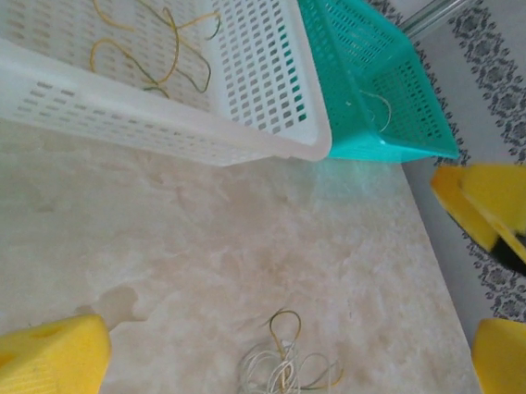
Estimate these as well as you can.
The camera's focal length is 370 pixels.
[request] hand lined up w/ the white basket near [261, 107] to within 1.4 centimetres?
[reply] No.
[request] How far must the jaws travel forward to reach the level of the white basket (cm)? Round it. Just the number.
[reply] 28
